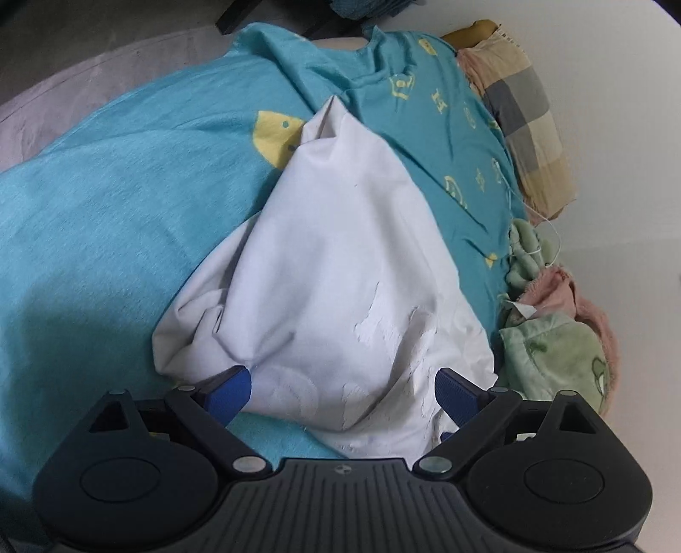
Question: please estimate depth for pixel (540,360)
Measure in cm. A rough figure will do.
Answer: I'd say 50 centimeters.

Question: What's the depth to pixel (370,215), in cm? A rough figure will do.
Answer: The depth is 20 centimeters.

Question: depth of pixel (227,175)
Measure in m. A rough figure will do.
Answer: 0.17 meters or so.

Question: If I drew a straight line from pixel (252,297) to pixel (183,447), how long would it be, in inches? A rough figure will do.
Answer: 4 inches or so.

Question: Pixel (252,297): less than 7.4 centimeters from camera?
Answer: No

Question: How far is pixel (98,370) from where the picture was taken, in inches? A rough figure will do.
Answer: Roughly 4 inches from the viewpoint.

